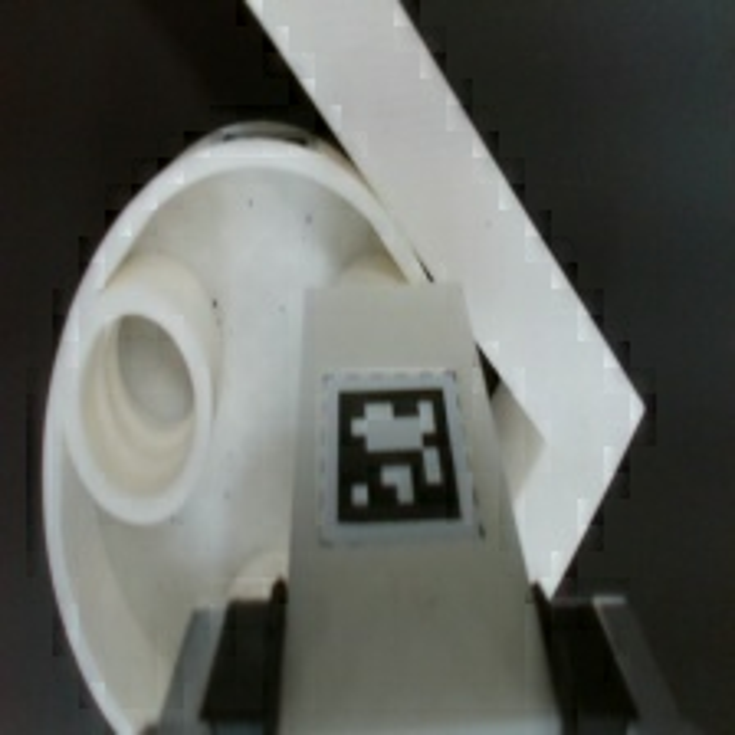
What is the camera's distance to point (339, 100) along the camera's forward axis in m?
0.111

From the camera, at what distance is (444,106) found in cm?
11.4

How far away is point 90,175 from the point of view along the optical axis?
136mm

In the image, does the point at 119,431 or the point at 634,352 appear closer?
the point at 119,431

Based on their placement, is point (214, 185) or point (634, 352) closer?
point (214, 185)

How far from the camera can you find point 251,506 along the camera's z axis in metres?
0.149

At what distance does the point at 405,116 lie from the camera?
0.372 ft

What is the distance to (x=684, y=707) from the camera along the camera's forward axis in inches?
7.72

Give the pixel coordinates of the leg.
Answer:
[401,444]

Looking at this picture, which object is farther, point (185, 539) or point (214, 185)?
point (185, 539)

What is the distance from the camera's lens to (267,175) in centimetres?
13.0

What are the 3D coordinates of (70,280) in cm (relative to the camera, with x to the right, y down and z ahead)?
(-8.1, -1.2, 14.0)

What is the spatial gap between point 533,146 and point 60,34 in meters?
0.126

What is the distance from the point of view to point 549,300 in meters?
0.127

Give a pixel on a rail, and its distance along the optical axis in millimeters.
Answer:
(461, 198), 119 millimeters

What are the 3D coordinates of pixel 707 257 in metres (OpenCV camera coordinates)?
(0.105, -0.018, 0.163)

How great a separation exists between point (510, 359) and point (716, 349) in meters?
0.088

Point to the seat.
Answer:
(182, 362)

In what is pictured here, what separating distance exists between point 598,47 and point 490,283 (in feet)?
0.188
